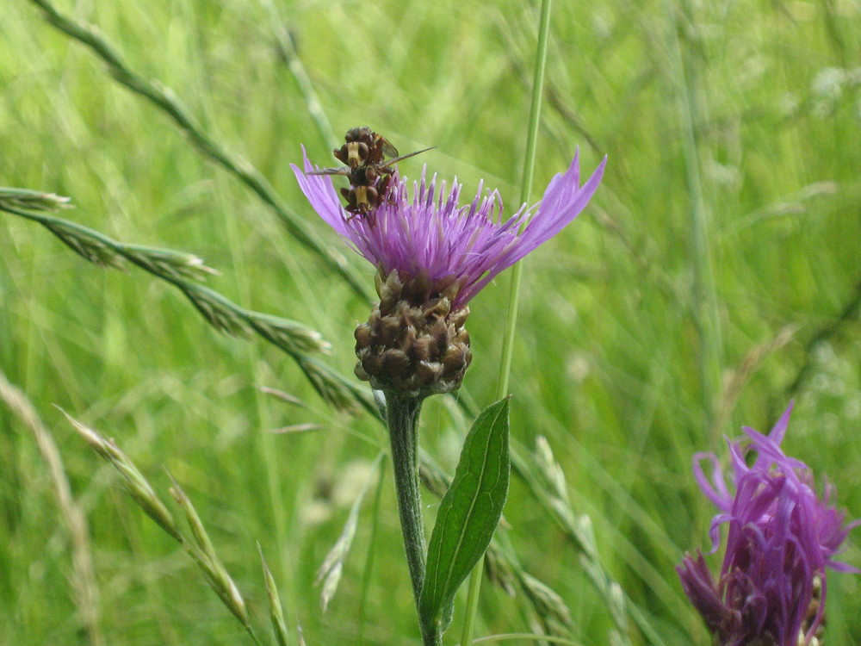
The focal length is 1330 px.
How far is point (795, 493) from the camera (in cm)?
17.8
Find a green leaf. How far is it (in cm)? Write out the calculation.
Position in the image: (467, 514)
Endpoints: (430, 624), (505, 397)
Size in pixels = √((505 − 430)² + (624 − 397)²) = 239 px
True size ≈ 2.9 cm
Distance from the camera = focal length × true size ÷ size in pixels = 1330 × 2.9 ÷ 239 = 16.1 cm
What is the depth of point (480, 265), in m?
0.18
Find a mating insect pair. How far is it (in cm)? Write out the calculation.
Position in the image: (365, 169)
Endpoints: (357, 214), (372, 130)
Size in pixels = √((372 − 357)² + (214 − 130)²) = 85 px
True size ≈ 1.1 cm
Distance from the camera = focal length × true size ÷ size in pixels = 1330 × 1.1 ÷ 85 = 17.2 cm
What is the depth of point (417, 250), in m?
0.17
